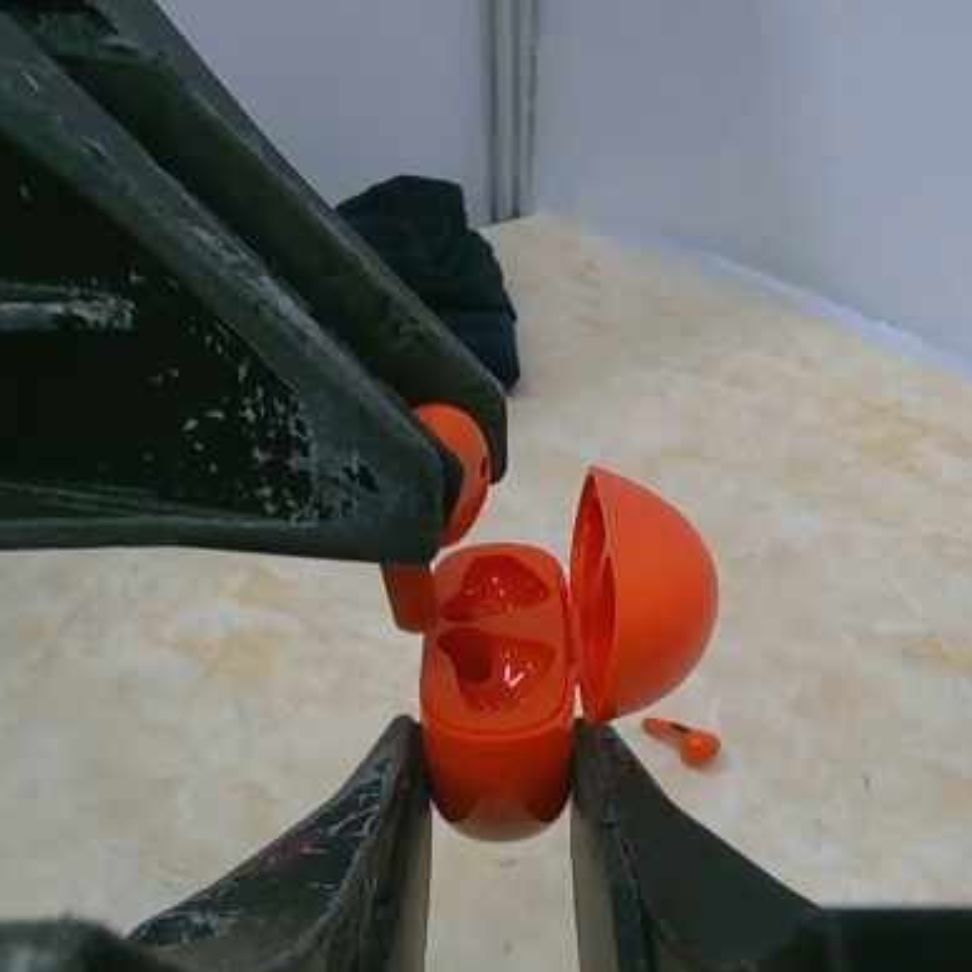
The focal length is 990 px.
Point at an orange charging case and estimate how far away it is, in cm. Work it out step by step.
Position in the image: (521, 636)
Edge pixels: (427, 766), (669, 504)
Size in the image = sqrt((669 - 427)**2 + (766 - 504)**2) = 357 px
Physical size ~ 4.7 cm
Distance from the camera = focal length * physical size / size in the image = 990 * 4.7 / 357 = 13.0 cm
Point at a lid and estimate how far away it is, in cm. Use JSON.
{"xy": [644, 578], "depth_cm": 12.2}
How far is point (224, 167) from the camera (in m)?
0.104
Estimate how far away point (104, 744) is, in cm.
38.6
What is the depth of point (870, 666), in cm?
42.7
